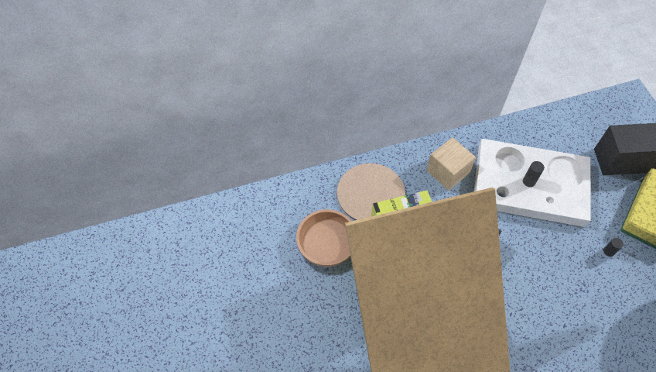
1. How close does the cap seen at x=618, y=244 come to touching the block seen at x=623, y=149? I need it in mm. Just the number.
108
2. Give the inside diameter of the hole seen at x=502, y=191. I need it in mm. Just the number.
17
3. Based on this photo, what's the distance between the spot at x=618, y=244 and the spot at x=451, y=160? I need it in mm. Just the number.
233
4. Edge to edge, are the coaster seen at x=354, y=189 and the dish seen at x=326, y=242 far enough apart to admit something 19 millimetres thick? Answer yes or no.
No.
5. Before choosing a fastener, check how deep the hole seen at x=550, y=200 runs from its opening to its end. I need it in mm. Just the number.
6
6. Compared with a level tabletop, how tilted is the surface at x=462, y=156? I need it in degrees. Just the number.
0
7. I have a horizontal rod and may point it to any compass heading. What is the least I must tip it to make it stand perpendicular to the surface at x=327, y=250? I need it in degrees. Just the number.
90
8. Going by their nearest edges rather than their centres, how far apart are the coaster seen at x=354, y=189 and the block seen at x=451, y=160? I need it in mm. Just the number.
40
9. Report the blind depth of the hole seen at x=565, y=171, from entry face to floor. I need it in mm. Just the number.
4
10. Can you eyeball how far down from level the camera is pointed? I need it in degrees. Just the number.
60
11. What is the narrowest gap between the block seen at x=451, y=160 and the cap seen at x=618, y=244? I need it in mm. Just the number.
197
